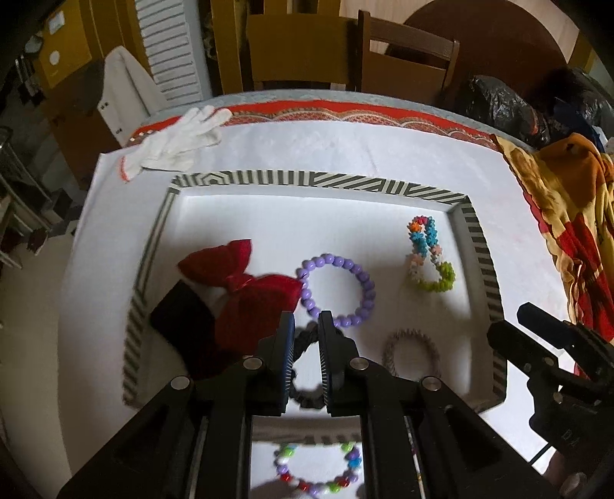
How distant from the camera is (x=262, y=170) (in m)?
0.211

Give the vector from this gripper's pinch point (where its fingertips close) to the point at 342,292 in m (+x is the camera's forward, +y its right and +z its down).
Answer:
(0.072, 0.031, -0.005)

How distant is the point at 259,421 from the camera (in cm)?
15.1

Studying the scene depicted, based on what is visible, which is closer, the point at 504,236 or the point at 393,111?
the point at 504,236

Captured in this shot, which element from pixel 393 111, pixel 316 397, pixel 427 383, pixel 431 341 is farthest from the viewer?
pixel 393 111

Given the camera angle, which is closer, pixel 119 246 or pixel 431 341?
pixel 431 341

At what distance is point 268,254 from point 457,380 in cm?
21.9

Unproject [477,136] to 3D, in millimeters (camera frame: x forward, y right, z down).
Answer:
(360, 368, -261)

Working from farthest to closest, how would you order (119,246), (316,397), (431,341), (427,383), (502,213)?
(502,213)
(119,246)
(431,341)
(316,397)
(427,383)

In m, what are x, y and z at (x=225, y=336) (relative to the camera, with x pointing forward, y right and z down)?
(0.150, -0.057, 0.055)

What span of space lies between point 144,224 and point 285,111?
0.270m

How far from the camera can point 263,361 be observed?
0.080 meters

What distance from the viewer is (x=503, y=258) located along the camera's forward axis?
9.16 inches

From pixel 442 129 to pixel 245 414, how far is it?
1.621 feet

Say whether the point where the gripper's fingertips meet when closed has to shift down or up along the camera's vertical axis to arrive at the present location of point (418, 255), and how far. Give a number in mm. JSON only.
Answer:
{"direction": "up", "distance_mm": 37}

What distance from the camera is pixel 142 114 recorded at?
52.8 cm

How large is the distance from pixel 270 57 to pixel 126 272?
77.6 centimetres

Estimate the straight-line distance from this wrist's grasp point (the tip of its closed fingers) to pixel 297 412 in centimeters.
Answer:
9.1

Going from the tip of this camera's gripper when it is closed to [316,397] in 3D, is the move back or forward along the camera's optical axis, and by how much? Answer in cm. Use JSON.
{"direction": "forward", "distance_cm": 2.7}

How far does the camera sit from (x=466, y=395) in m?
0.161

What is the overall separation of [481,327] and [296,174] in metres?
0.241

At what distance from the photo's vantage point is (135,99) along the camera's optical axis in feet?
1.571

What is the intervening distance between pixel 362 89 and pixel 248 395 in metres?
0.836

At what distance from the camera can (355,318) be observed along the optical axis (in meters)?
0.189

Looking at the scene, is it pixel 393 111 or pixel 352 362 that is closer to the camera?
pixel 352 362

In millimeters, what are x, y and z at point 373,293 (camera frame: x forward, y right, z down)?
(201, 58, 31)

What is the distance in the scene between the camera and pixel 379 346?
183mm
